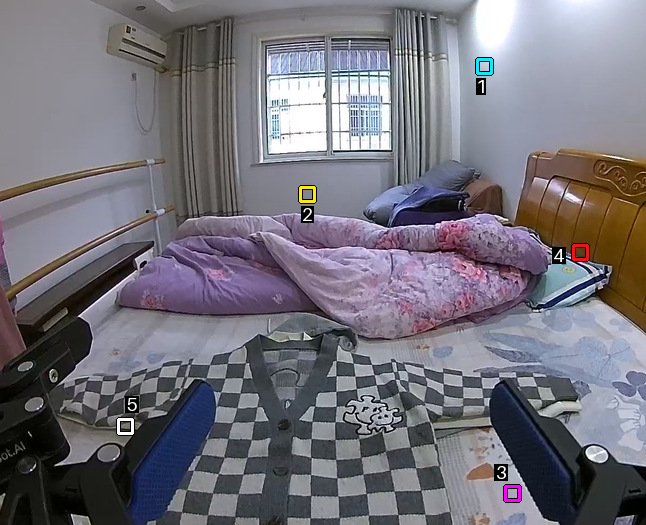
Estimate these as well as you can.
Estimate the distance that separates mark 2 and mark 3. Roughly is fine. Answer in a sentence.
Measured point to point, mark 2 and mark 3 are 122 inches apart.
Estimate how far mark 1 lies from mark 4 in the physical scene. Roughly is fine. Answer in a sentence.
Going straight from mark 4 to mark 1 covers 77 inches.
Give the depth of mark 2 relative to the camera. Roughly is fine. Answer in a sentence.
Mark 2 sits 129 inches from the camera.
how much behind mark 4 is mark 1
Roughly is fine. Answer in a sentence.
The range offset of mark 1 beyond mark 4 is 44 inches.
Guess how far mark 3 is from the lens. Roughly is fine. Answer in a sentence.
The estimated depth of mark 3 from the camera is 16 inches.
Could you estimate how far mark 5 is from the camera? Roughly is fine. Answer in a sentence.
Mark 5 has a depth from the camera of 22 inches.
